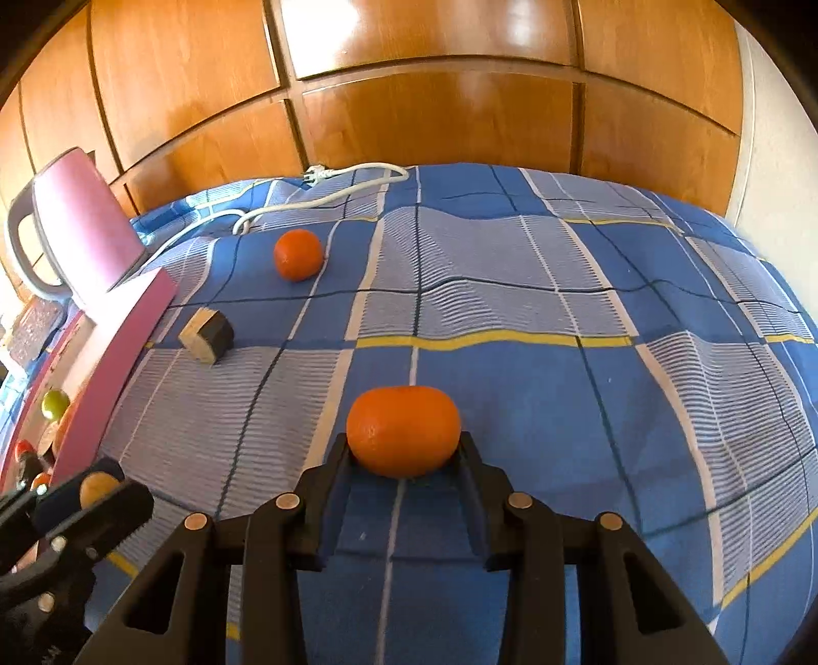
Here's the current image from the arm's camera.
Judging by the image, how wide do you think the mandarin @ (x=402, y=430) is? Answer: 3.9 cm
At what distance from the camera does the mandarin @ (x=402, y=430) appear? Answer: 9.8 cm
